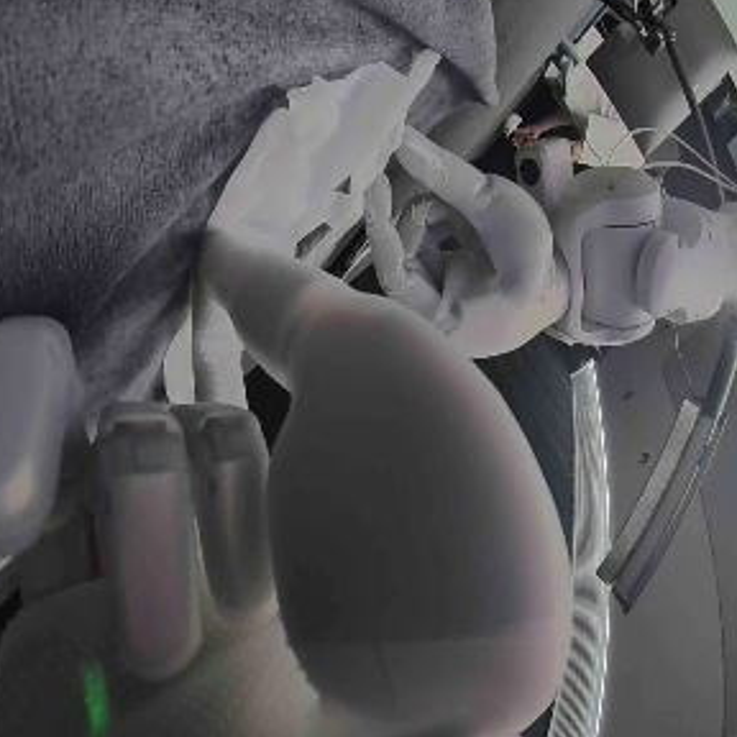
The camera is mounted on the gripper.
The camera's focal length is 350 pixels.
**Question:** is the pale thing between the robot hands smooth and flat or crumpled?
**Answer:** it looks crumpled, with an uneven, irregular outline.

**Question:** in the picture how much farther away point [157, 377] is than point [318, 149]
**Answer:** 1.5 inches

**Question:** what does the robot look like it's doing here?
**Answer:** it seems to be handling a thin, pale item with its hands next to a grey cloth.

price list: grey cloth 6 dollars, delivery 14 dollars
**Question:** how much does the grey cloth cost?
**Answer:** the grey cloth costs 6 dollars.

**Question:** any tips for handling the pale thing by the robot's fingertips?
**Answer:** pinch it gently by an edge, since it looks thin and could tear or slip.

